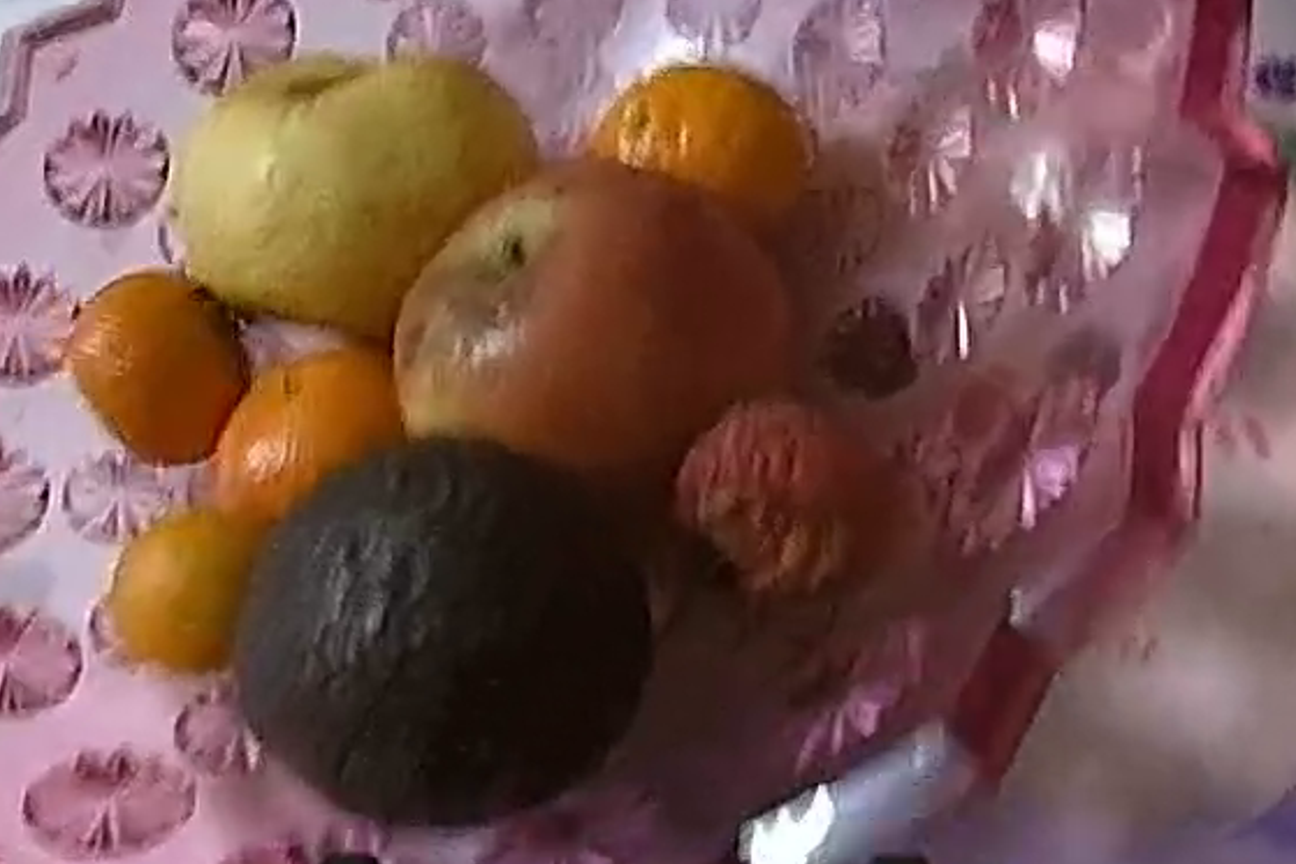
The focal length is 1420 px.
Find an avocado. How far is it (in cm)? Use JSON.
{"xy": [441, 649], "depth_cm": 17.5}
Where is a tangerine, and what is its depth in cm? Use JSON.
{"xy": [156, 367], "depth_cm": 25.9}
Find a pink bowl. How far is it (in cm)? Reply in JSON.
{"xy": [1032, 242], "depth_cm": 21.8}
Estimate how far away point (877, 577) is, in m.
0.199
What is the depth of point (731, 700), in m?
0.194
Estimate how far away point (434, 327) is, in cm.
22.3
